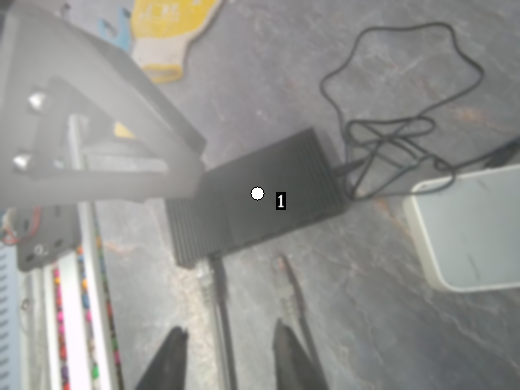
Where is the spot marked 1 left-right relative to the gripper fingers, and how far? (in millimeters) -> 25 millimetres to the right
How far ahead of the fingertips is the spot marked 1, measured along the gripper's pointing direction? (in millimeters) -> roughly 136 millimetres
